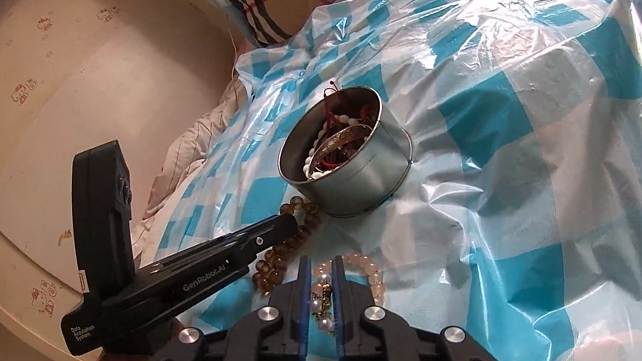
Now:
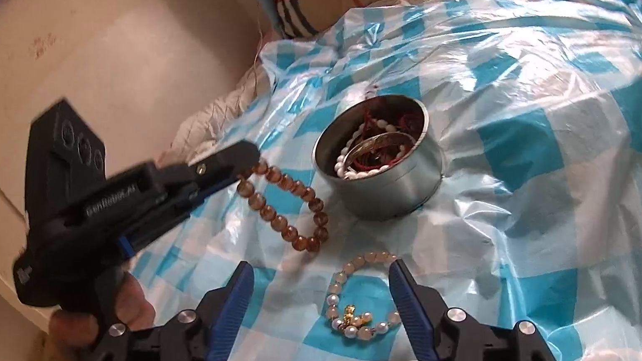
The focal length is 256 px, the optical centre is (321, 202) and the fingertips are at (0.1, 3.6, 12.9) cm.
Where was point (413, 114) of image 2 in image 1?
[372, 103]
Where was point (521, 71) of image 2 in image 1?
[481, 38]
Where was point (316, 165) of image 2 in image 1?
[281, 170]
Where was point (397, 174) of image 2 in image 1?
[358, 166]
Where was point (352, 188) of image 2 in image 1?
[317, 188]
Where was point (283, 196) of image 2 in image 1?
[261, 205]
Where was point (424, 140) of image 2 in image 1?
[379, 127]
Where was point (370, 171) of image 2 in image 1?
[335, 168]
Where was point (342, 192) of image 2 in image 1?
[313, 193]
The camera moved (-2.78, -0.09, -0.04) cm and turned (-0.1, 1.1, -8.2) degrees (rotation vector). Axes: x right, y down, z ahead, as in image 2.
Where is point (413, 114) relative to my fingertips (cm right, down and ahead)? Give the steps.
Match in image 1: (372, 103)
Lens distortion: too large to triangulate
Depth by eye ≈ 18.6 cm
Right of the camera ≈ 7.3 cm
Down from the camera ≈ -7.0 cm
Offset = (right, down, depth) - fingertips = (7.3, -7.0, 18.6) - (0.1, 3.6, 12.9) = (7.2, -10.6, 5.7) cm
Is that point where the fingertips would close? no
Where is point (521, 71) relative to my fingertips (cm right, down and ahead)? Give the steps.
Match in image 1: (481, 38)
Lens distortion: too large to triangulate
Depth by eye ≈ 14.7 cm
Right of the camera ≈ 17.2 cm
Down from the camera ≈ -11.3 cm
Offset = (right, down, depth) - fingertips = (17.2, -11.3, 14.7) - (0.1, 3.6, 12.9) = (17.1, -14.9, 1.8) cm
Is that point where the fingertips would close? no
